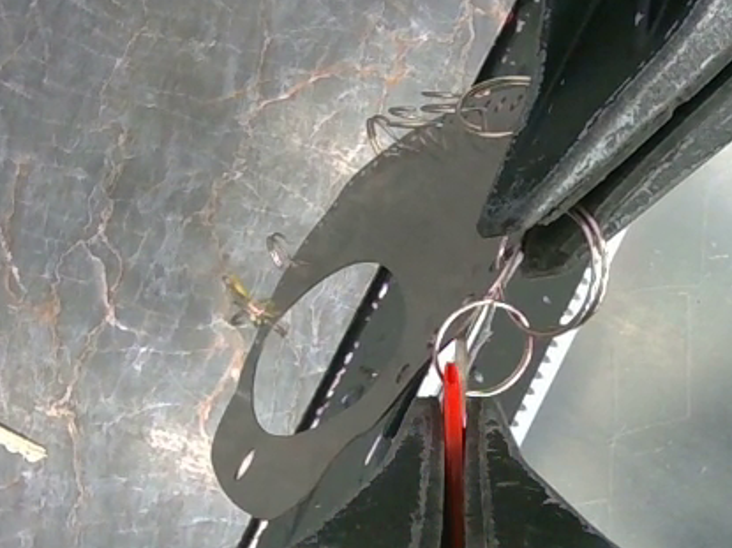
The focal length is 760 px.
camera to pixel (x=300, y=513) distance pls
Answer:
41.7 centimetres
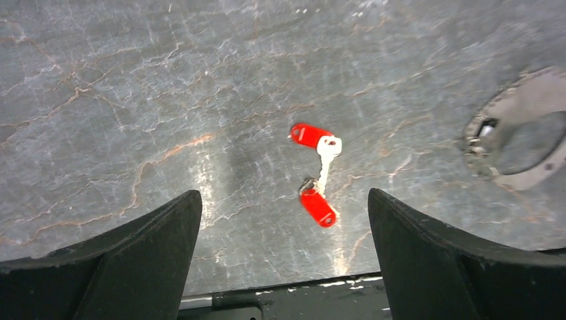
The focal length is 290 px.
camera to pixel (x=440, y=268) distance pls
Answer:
8.0 centimetres
